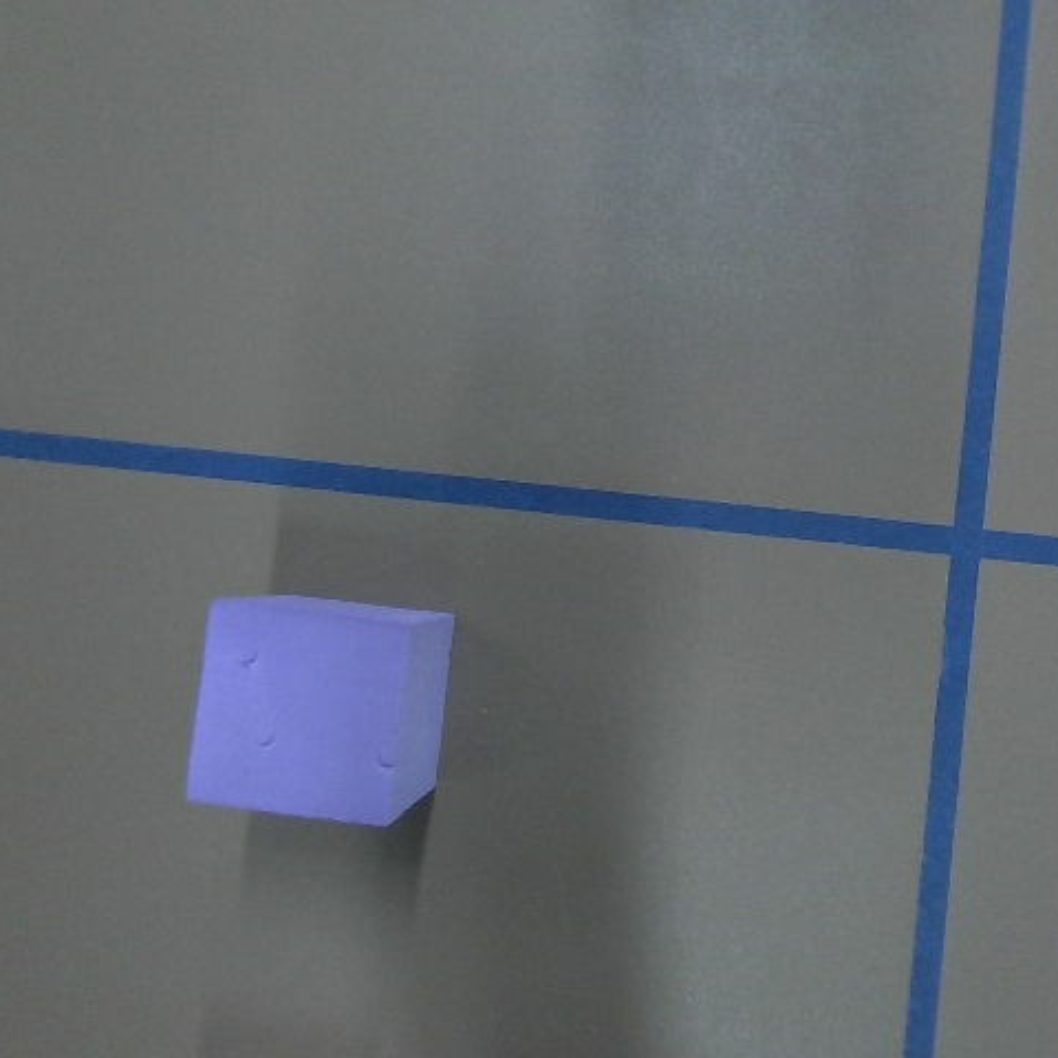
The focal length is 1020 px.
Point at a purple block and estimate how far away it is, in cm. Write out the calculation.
Pixel: (322, 695)
Opposite edges: (307, 817), (332, 602)
Span in pixels = sqrt((332 - 307)^2 + (817 - 602)^2) = 216 px
Physical span: about 6.3 cm
Distance = focal length * physical span / span in pixels = 1020 * 6.3 / 216 = 29.8 cm
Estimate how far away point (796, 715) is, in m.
0.349
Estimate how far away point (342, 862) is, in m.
0.355
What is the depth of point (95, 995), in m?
0.358
